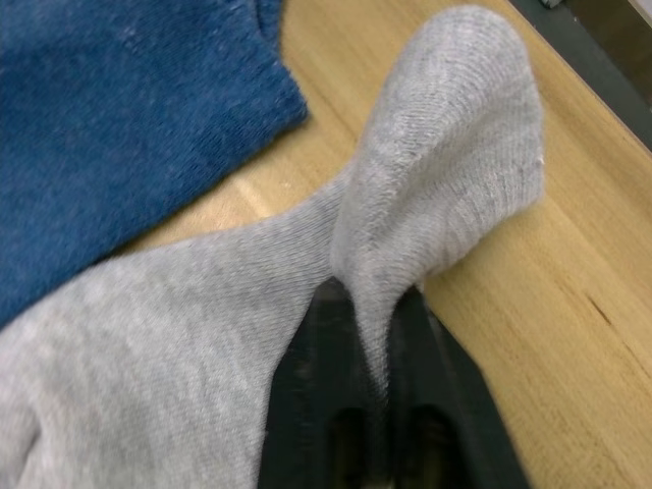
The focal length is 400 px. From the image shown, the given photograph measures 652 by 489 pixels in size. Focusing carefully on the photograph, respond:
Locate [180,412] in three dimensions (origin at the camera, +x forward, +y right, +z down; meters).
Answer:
(0.085, -0.031, 0.036)

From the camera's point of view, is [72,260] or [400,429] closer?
[400,429]

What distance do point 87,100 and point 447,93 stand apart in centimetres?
9.6

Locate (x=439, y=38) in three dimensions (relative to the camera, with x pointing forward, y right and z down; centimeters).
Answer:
(8.4, 2.4, -4.3)

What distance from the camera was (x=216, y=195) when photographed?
11.3cm

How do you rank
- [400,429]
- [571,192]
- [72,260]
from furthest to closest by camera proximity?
1. [571,192]
2. [72,260]
3. [400,429]

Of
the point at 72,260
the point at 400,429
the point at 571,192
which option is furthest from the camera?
the point at 571,192

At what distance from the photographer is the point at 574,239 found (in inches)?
4.77

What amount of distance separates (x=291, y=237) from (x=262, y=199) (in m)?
0.022

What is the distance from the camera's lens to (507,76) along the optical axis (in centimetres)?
8.6

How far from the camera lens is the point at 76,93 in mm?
110

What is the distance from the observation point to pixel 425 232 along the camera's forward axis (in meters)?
0.083

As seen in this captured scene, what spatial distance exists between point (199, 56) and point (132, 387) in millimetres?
90

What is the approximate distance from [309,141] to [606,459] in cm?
12.2

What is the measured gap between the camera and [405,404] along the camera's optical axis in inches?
2.43

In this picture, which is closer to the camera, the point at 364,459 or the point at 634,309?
the point at 364,459

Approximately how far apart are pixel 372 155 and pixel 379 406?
4.7 cm

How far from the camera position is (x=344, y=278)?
80 mm

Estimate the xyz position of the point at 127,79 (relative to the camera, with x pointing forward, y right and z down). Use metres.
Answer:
(0.111, -0.056, -0.046)

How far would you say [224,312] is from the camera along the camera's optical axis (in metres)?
0.094

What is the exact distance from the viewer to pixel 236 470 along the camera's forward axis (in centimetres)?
8.2
